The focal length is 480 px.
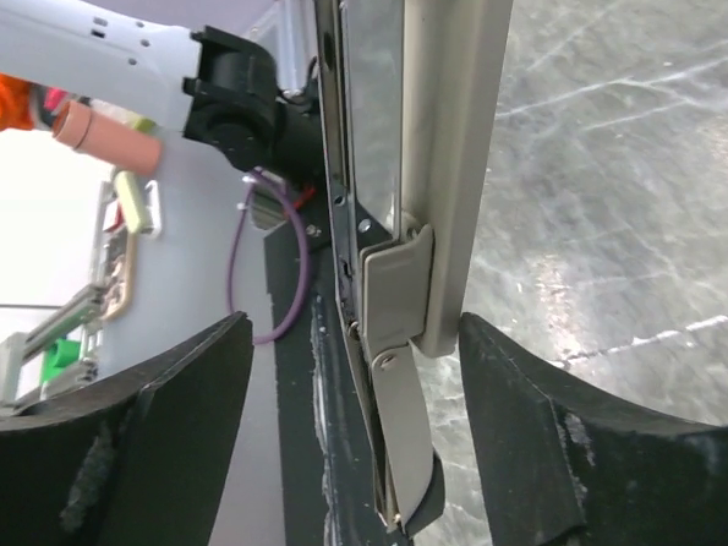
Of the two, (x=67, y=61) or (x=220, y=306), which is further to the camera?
(x=220, y=306)

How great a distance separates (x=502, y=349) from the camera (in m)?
0.111

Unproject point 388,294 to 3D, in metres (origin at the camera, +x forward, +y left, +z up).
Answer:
(0.135, -0.007, -0.006)

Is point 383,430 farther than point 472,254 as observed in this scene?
No

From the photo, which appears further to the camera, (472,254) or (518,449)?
(472,254)

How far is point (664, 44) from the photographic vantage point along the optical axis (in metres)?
0.291

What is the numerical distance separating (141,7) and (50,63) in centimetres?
38.7

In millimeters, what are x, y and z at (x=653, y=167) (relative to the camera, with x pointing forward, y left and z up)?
(278, -171, 62)

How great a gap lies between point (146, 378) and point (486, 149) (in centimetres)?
8.9

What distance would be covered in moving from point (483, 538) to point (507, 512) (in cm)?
22.5

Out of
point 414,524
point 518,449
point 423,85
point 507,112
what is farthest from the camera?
point 507,112

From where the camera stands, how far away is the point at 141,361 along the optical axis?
0.620 m

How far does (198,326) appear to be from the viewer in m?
0.550

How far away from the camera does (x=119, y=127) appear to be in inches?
28.55

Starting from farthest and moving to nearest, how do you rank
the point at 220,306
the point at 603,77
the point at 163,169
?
1. the point at 163,169
2. the point at 220,306
3. the point at 603,77

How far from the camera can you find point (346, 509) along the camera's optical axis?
35.2 centimetres

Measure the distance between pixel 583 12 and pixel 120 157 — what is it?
25.62 inches

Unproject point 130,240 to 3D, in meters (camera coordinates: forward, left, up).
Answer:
(0.721, 0.350, 0.049)

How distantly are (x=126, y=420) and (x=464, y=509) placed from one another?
275 millimetres

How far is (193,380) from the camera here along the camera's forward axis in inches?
4.05

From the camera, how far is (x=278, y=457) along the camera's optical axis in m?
0.414

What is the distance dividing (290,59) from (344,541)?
19.92 inches

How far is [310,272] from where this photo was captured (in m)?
0.446
